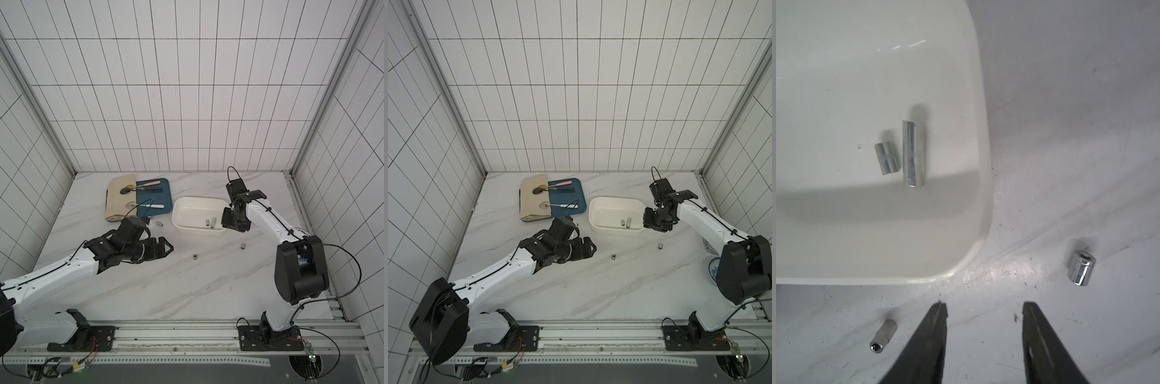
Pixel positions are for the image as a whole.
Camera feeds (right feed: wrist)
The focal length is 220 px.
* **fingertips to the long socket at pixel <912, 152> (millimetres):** 125
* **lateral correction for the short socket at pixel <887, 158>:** left
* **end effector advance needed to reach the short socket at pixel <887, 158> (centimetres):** 11
